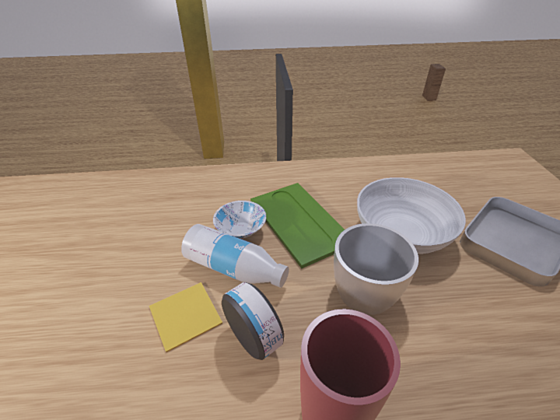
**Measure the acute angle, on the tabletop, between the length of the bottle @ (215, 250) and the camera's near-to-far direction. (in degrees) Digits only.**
63

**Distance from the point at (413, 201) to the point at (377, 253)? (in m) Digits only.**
0.16

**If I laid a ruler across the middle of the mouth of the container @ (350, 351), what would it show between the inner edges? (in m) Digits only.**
0.07

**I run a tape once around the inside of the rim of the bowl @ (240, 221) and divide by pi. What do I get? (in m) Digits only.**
0.08

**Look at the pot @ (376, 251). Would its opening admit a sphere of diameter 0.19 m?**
no

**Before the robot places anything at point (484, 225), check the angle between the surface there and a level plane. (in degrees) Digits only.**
0

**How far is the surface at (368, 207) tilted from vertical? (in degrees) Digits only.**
38

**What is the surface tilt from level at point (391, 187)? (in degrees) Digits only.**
69

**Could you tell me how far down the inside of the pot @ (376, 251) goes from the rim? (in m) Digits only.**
0.08

